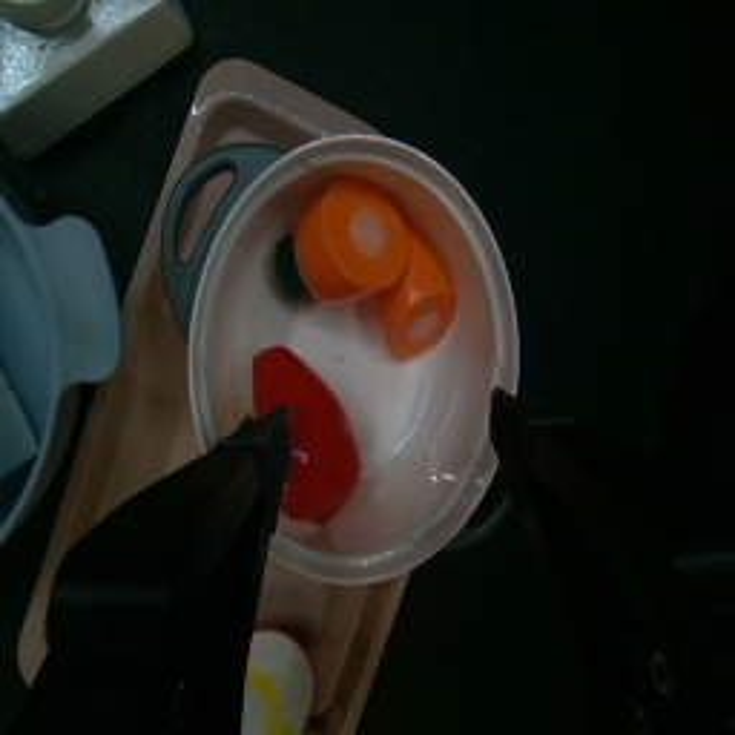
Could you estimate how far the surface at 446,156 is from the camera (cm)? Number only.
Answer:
22.2
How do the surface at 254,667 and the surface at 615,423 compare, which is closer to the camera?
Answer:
surface at 254,667
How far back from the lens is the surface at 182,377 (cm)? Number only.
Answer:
19.2
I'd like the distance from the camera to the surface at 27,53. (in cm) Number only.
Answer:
15.4
